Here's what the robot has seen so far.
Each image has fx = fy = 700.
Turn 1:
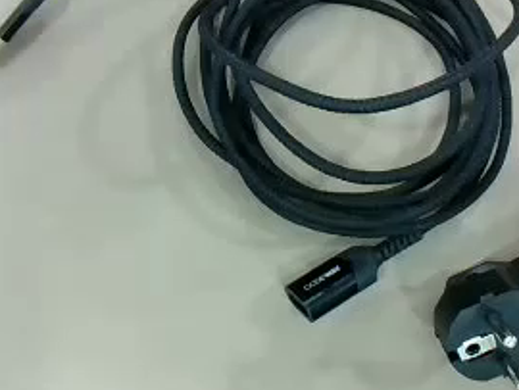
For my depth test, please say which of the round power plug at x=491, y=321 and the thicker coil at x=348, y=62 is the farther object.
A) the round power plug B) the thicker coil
B
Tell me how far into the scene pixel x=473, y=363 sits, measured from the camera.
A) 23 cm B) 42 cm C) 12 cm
A
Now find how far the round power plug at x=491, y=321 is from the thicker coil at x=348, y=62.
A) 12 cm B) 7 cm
A
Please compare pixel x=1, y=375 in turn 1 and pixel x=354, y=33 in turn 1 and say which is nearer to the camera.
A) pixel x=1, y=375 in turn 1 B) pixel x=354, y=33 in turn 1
A
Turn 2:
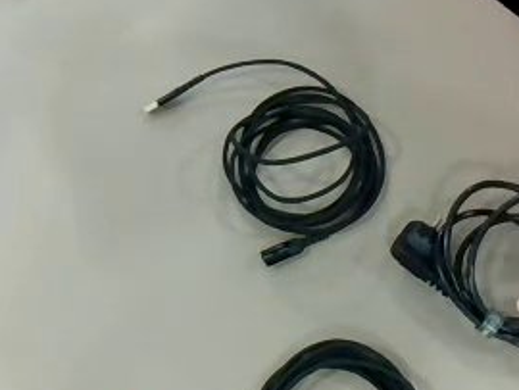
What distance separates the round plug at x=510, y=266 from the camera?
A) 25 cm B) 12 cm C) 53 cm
C
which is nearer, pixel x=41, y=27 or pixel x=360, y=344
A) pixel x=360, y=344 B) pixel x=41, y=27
A
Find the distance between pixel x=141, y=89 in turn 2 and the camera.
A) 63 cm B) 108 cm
A
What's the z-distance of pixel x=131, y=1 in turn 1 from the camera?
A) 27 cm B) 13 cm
A
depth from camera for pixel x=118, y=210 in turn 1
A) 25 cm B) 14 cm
A
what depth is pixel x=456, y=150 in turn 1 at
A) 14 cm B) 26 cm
B
